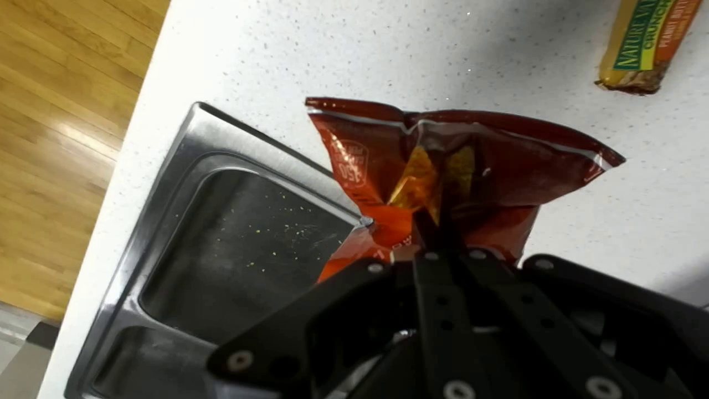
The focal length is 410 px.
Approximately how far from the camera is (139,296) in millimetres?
513

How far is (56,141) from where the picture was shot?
1.389 meters

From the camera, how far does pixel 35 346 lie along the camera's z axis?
6.629 feet

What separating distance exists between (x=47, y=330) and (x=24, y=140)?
1.200 metres

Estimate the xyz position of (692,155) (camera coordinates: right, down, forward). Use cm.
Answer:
(27.4, -3.7, 33.3)

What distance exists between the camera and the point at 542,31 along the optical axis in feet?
0.931

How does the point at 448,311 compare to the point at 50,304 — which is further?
the point at 50,304

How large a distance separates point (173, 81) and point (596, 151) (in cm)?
31.4

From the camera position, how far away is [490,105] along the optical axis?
0.324 metres

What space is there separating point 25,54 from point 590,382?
1585 mm

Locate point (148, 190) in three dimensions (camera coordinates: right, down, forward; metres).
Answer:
(-0.209, -0.010, 0.407)

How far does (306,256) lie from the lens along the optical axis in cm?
46.1

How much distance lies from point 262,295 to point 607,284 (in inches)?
17.82

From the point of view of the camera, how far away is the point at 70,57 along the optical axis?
1.189m

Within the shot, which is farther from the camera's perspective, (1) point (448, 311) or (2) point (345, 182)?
(2) point (345, 182)

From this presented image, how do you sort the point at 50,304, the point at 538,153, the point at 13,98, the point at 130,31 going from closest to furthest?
1. the point at 538,153
2. the point at 130,31
3. the point at 13,98
4. the point at 50,304

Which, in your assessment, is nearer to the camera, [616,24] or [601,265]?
[616,24]

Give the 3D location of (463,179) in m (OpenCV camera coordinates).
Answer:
(0.039, -0.008, 0.151)

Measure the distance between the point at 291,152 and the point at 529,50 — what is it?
211 millimetres

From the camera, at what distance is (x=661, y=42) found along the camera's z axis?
274mm

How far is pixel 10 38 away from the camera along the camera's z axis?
1170 mm

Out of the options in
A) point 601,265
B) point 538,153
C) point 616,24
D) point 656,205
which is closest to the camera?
point 538,153

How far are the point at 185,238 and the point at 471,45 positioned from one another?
0.348m
